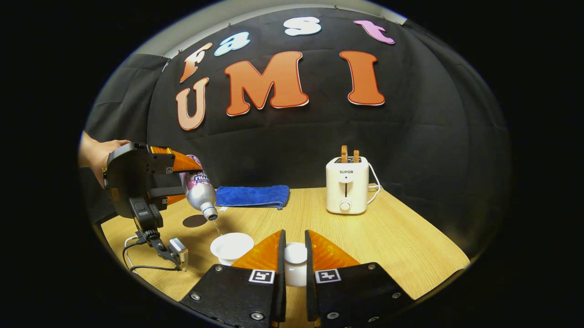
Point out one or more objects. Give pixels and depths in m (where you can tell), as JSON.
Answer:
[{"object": "coaster", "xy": [194, 221], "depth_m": 0.380}, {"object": "white teacup lid", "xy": [295, 258]}, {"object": "open teacup", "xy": [231, 246], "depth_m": 0.206}, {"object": "wooden table", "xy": [402, 246], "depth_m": 0.197}, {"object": "small box", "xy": [178, 253]}, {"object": "white toaster", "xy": [346, 184], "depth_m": 0.368}]

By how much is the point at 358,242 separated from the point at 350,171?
0.658ft

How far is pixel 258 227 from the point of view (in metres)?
0.372

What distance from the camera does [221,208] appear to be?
50.2cm

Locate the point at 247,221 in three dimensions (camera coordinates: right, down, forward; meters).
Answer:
(-0.143, 0.187, 0.410)

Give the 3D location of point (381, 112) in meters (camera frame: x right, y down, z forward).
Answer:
(0.353, -0.252, 0.466)

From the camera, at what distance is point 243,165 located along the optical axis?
2.173 ft

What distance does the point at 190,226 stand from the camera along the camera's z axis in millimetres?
342

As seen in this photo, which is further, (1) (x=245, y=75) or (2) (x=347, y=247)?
(1) (x=245, y=75)

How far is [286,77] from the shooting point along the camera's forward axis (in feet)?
1.622

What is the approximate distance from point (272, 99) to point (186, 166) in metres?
0.456

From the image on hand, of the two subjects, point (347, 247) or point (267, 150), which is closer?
point (347, 247)

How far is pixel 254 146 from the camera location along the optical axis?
2.047ft

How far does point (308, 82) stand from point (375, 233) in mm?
622

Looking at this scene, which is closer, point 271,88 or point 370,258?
point 370,258

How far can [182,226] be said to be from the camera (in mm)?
337

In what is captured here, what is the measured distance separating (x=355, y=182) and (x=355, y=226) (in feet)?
0.432

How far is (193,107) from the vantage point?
0.612 m
